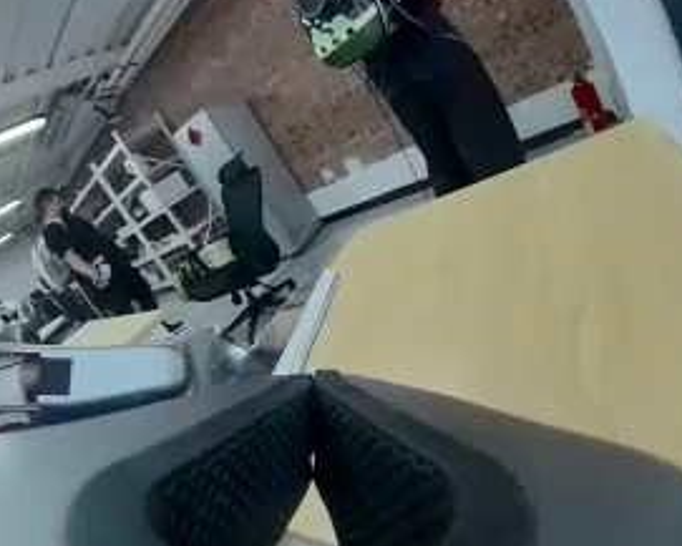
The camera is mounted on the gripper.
measured depth of pixel [512, 84]	234.0 centimetres
distant one of pixel [232, 104], pixel [484, 275]	Pixel [232, 104]
nearer the camera, pixel [507, 76] or pixel [330, 343]	Pixel [330, 343]
viewer distance to pixel [582, 278]	38.6 centimetres
camera-to-pixel [522, 386] distance	34.4 centimetres
spatial distance pixel [522, 386] to pixel [507, 76]	265.2 centimetres
